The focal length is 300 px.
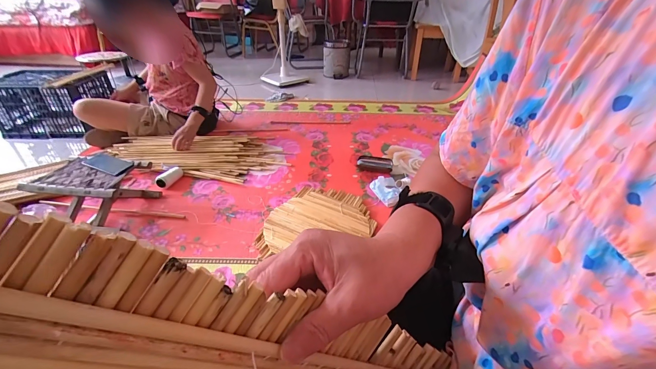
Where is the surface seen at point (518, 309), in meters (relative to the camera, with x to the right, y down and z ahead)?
(0.138, 0.091, 0.216)

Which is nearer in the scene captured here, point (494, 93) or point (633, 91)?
point (633, 91)

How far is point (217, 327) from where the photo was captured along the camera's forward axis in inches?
6.39

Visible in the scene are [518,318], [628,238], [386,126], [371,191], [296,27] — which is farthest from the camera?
[296,27]

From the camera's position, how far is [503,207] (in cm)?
24.2

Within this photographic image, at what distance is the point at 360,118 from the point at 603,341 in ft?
5.52

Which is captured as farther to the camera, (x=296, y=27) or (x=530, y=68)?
(x=296, y=27)

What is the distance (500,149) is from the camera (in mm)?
253

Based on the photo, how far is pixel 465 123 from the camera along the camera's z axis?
0.943 feet

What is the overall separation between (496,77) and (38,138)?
198.5 centimetres

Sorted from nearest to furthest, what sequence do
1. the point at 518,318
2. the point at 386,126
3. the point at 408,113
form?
the point at 518,318, the point at 386,126, the point at 408,113

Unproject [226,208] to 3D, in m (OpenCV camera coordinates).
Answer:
(-0.364, 0.085, 1.066)

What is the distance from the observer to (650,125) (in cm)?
14.8

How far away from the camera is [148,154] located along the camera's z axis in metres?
1.24

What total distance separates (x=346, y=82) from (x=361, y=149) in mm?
1122

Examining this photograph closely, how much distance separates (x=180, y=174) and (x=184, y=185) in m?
0.06

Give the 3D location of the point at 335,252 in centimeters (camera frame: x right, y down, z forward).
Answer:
(0.5, 4.6, 20.1)

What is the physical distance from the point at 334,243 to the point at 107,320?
5.01 inches

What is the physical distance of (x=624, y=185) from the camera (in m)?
0.15

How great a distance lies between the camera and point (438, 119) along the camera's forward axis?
1834mm

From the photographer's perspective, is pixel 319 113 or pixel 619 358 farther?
pixel 319 113

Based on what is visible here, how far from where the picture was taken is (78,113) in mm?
1226

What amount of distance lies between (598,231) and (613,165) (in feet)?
0.12
